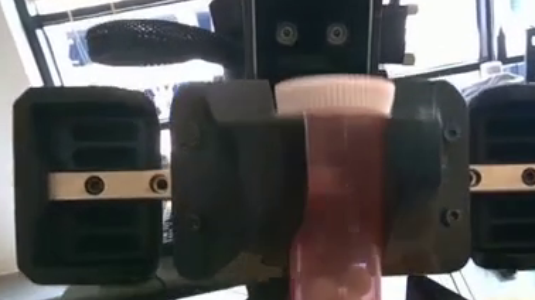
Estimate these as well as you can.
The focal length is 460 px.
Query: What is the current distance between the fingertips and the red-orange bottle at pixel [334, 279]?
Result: Around 0.4 inches, I'd say.
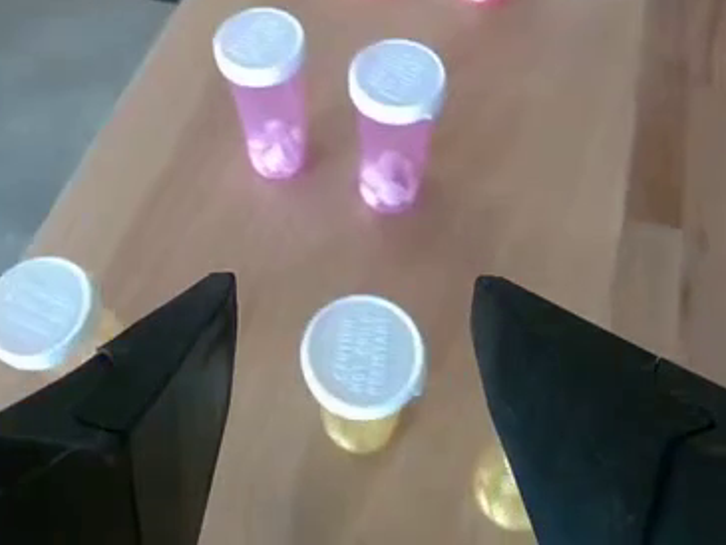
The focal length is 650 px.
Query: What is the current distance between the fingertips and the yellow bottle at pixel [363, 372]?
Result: Around 1.3 inches, I'd say.
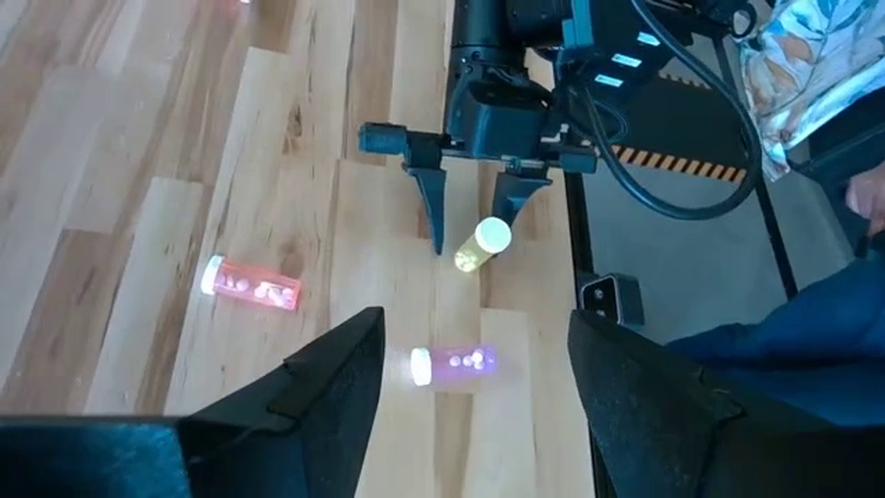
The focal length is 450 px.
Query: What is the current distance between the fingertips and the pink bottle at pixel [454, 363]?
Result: Around 10.1 inches, I'd say.
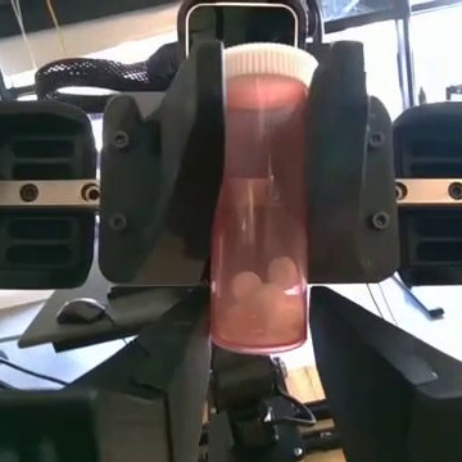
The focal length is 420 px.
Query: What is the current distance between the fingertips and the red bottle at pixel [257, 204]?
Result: Around 1.0 inches, I'd say.
